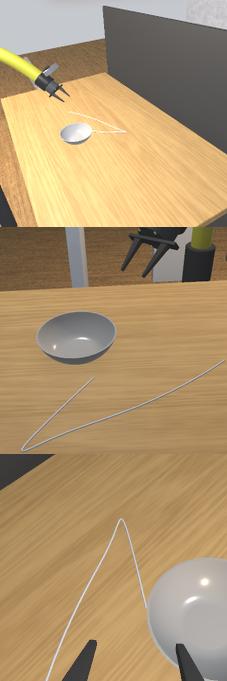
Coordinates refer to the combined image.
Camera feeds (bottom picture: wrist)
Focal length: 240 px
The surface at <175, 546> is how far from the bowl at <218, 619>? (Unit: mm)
Roughly 132 millimeters.

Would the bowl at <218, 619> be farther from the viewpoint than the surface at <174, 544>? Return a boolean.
False

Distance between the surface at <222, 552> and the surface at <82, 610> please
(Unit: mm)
Roughly 224 millimeters.

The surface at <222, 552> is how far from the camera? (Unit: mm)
Roughly 349 millimeters.

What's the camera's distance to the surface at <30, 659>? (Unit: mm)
Roughly 309 millimeters.

